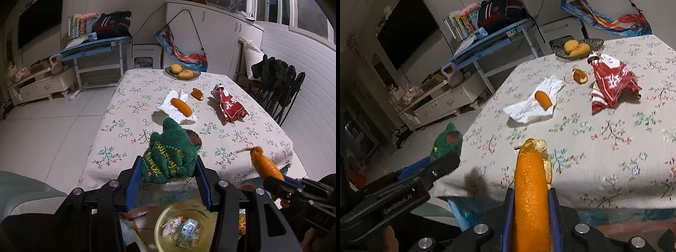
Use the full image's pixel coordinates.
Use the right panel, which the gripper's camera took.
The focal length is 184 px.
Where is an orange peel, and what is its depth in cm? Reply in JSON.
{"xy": [532, 211], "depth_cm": 9.6}
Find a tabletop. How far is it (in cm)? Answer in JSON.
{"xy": [665, 139], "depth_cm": 16.3}
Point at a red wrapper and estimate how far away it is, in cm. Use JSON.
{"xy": [613, 85], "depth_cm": 26.7}
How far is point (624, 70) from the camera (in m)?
0.263
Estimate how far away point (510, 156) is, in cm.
26.2
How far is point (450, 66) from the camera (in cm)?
159.3
